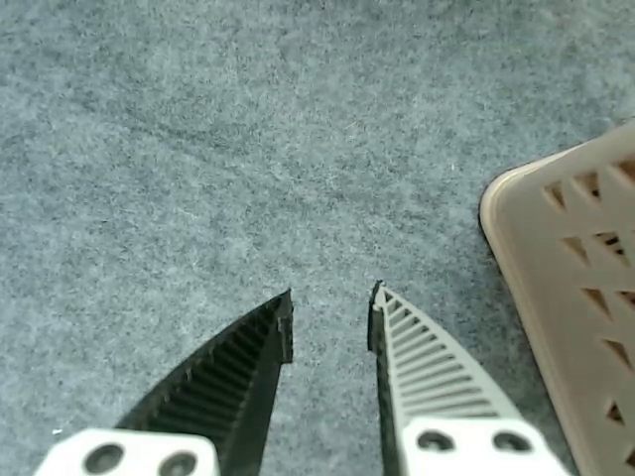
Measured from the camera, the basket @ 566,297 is fourteen centimetres away.
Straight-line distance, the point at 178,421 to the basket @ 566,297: twelve centimetres.
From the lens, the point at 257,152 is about eighteen centimetres away.
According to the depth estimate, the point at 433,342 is ten centimetres from the camera.
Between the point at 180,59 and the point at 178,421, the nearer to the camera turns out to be the point at 178,421.
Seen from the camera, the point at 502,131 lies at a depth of eighteen centimetres.
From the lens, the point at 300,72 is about eighteen centimetres away.
